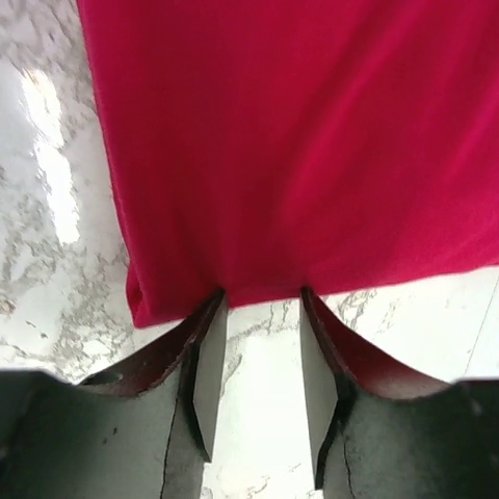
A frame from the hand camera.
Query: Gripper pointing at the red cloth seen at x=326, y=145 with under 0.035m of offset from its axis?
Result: No.
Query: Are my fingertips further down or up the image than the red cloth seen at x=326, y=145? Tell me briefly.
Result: The fingertips are further down in the image.
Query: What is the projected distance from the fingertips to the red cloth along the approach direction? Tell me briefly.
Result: 0.027m forward.
